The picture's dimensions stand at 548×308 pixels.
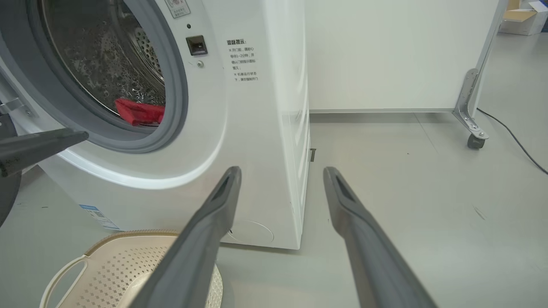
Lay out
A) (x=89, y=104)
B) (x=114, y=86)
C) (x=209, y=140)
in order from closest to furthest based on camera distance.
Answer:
(x=209, y=140), (x=89, y=104), (x=114, y=86)

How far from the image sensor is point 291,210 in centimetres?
38.8

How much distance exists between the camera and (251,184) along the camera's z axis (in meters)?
0.360

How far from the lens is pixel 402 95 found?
0.800 metres

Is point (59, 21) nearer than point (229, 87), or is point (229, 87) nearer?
point (229, 87)

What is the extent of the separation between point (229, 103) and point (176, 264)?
0.777ft

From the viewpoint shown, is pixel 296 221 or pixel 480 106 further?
pixel 480 106

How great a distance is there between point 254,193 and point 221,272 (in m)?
0.246

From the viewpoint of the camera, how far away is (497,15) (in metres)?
0.589

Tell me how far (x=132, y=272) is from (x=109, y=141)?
1.010ft

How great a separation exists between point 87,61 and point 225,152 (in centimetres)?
43.7

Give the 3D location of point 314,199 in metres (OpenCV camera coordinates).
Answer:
(0.127, 0.089, 0.634)

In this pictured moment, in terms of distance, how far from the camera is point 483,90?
3.441ft

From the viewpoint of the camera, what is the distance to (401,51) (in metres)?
0.707

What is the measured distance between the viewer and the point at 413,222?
20.58 inches

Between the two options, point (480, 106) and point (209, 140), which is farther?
point (480, 106)

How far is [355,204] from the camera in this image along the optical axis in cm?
8.7

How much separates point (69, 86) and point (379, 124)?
1007mm

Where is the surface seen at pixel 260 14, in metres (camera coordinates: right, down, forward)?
(-0.011, -0.153, 0.203)

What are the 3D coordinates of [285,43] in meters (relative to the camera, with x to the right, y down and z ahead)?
(0.018, -0.175, 0.287)

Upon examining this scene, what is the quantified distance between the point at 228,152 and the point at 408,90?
2.606 ft

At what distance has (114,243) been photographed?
43.6 centimetres

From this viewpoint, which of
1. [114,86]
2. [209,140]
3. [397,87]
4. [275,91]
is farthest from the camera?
[397,87]
